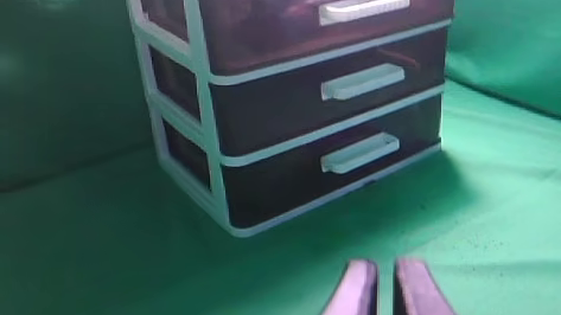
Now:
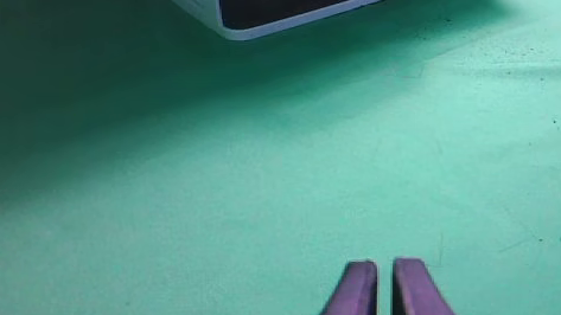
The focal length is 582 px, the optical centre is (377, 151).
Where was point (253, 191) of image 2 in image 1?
out of view
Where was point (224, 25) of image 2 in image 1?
[231, 225]
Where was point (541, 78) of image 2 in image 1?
[500, 275]
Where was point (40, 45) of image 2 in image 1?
[73, 249]
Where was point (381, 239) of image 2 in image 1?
out of view
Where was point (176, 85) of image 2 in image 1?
[191, 292]
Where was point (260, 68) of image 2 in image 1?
[262, 268]
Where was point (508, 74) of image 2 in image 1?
[472, 270]
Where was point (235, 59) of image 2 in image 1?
[241, 259]
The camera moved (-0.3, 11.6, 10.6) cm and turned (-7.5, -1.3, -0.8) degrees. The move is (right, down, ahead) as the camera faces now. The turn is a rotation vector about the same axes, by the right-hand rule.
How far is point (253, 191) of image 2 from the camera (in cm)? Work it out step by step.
Same point in image 1: out of view, so can't triangulate
Depth ~ 38.7 cm
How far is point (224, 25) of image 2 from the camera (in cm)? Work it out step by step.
Same point in image 1: (231, 225)
Lens distortion: small
Corrected for the turn = (231, 225) rotated by (7.5, 1.3, 0.8) degrees = (246, 146)
Parallax in y = 146 - 25 = 121 px
Pixels from centre = 146 - 151 = -5 px
Depth = (focal length * move down - pixels from centre * move ahead) / parallax = (582 * 11.6 - (-5) * 10.6) / 121 = (6751.2 - (-53)) / 121 = 6804.2 / 121 = 56.2 cm
